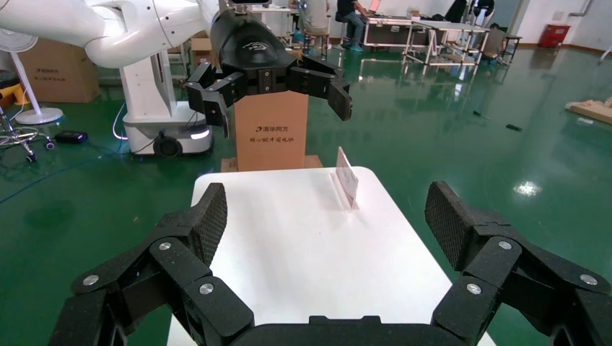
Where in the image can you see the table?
[289, 246]

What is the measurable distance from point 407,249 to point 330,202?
230 mm

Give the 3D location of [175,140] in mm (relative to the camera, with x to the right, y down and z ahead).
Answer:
(-992, -266, 2339)

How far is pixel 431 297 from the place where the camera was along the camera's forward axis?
0.589 metres

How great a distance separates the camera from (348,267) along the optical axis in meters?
0.651

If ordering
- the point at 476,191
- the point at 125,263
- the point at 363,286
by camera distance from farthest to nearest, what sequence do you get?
the point at 476,191 > the point at 363,286 > the point at 125,263

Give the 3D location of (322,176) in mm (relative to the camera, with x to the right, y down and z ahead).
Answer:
(44, -1, 937)

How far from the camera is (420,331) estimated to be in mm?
67

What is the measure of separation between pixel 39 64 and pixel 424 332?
4075 mm

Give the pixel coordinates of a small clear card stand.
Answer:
(347,179)

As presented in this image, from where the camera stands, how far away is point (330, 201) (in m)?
0.835

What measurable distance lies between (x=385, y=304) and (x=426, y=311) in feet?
0.235

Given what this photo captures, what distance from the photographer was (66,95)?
3.170 metres

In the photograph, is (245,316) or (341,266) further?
(341,266)

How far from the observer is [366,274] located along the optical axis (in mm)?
636

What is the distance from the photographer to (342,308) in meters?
0.573

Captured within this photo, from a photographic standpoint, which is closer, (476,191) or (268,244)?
(268,244)

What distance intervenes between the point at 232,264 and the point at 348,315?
26.1cm

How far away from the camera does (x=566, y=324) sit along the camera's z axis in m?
0.086
